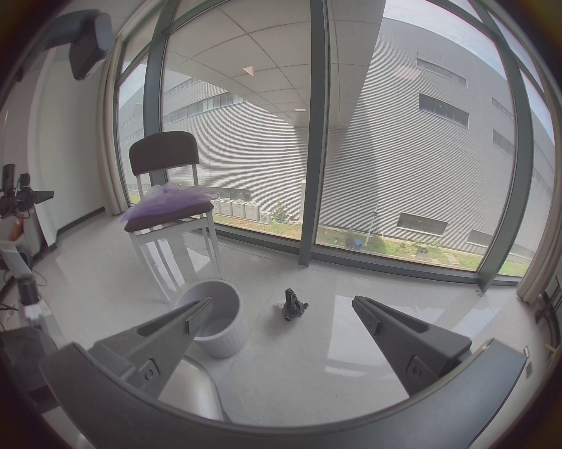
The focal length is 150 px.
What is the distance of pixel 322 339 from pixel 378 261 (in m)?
0.586

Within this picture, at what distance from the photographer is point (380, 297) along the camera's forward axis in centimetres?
64.5

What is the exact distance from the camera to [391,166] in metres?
0.640

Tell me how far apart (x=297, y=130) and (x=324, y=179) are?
0.309 metres

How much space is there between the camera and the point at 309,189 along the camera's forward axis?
2.305ft

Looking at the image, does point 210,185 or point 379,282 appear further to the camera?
point 210,185

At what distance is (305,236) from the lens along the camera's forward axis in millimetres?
811

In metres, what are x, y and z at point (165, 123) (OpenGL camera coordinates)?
(-1.073, 0.944, -1.045)

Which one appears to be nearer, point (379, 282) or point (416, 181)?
point (416, 181)

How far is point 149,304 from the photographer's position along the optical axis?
57.8cm

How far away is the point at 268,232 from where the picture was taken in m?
1.105

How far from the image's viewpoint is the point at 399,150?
1.940 ft

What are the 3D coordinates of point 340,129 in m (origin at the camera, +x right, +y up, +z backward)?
(0.307, 0.484, -0.666)

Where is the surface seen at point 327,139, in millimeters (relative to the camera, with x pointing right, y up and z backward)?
(246, 442, -711)

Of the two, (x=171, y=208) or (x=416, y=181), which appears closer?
(x=171, y=208)

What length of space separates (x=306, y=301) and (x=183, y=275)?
2.336 ft

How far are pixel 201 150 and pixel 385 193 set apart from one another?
1.296 m

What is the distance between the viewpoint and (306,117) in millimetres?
710

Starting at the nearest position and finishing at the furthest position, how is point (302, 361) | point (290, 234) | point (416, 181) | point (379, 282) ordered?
point (302, 361)
point (416, 181)
point (379, 282)
point (290, 234)

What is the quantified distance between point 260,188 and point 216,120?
23.60 inches

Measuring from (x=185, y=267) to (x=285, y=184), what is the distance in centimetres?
81.9

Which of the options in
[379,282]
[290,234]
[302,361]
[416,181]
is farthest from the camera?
[290,234]

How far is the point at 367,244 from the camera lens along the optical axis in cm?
85.5
